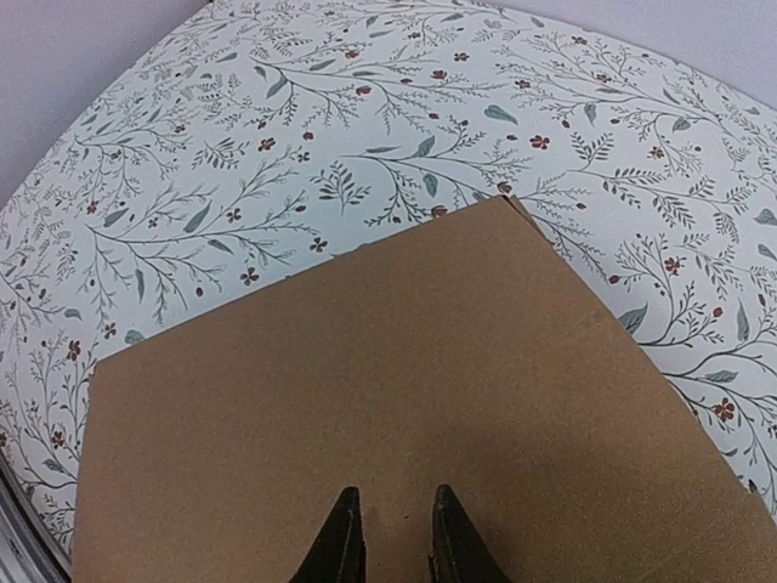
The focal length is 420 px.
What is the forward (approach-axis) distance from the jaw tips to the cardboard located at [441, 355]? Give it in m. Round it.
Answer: It's 0.08 metres.
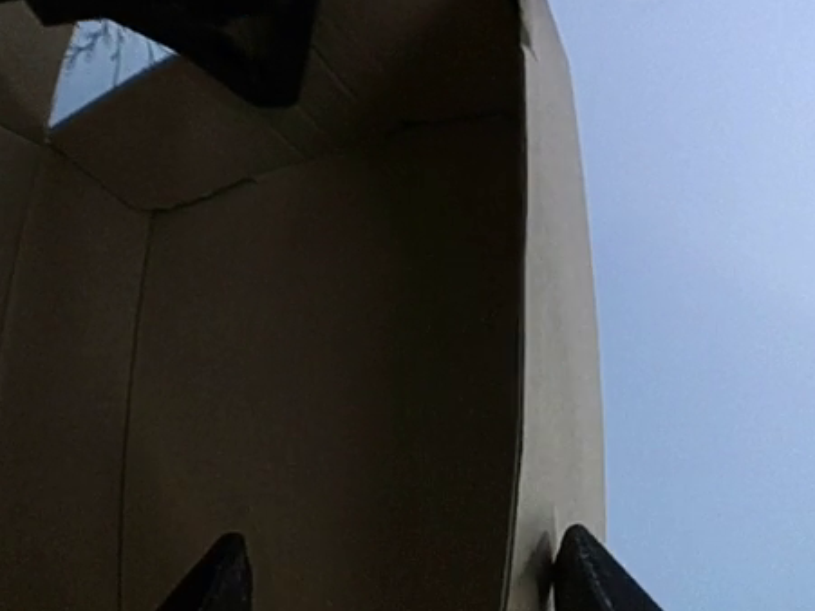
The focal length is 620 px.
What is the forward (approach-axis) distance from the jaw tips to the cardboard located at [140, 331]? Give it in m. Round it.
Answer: It's 0.12 metres.
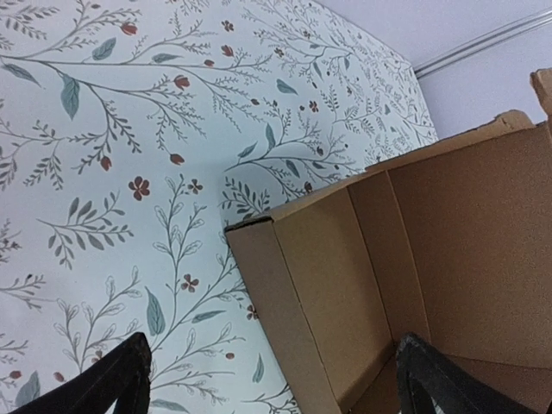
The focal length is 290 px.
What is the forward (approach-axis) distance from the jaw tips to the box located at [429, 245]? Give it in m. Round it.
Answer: It's 0.18 metres.
